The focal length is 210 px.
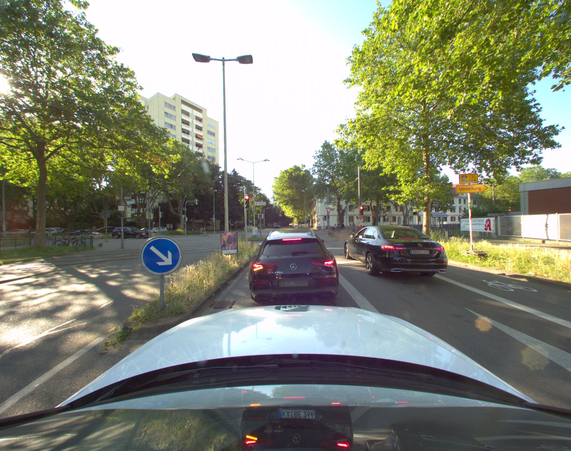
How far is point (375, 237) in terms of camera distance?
20.9 feet

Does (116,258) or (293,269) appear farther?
(116,258)

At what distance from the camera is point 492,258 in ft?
25.2

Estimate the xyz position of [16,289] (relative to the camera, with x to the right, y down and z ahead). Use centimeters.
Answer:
(-741, 176, 580)

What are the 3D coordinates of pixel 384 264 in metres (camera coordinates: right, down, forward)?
(2.44, 1.01, 5.46)

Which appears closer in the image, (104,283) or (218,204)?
(104,283)

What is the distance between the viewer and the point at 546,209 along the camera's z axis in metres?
19.2

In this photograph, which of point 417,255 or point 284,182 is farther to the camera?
point 284,182

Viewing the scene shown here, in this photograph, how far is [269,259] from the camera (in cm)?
373

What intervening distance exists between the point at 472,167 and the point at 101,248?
28667 millimetres

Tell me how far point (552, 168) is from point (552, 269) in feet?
381

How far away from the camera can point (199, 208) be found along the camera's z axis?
54.3 m

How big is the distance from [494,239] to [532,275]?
1441 cm

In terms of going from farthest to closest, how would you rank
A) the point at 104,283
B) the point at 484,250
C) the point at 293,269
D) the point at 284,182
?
the point at 284,182 > the point at 484,250 > the point at 104,283 > the point at 293,269

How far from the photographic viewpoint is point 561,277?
5259 mm

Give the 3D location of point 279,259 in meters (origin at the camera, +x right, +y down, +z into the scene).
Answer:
(-0.17, 0.64, 3.92)

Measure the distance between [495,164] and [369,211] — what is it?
45420mm

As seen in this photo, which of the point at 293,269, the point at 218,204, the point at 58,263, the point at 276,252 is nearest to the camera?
the point at 293,269

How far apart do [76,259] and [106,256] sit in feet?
4.02

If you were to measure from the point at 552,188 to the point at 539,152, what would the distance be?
11812mm

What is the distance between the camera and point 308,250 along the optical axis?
13.1 feet

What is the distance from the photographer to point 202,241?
2107 cm

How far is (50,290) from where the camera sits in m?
5.67
